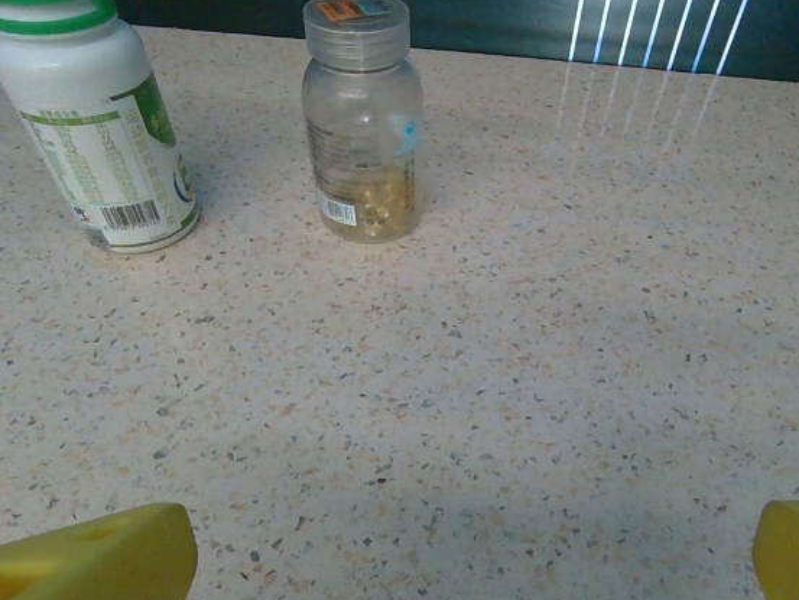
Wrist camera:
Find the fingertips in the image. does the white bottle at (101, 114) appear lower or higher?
higher
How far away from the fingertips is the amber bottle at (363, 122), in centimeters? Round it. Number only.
18
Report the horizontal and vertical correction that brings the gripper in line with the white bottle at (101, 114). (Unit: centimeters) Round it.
14 to the left / 5 up
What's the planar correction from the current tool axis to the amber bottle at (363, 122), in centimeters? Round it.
4 to the left / 4 up
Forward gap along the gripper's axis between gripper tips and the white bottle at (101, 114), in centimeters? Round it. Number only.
15
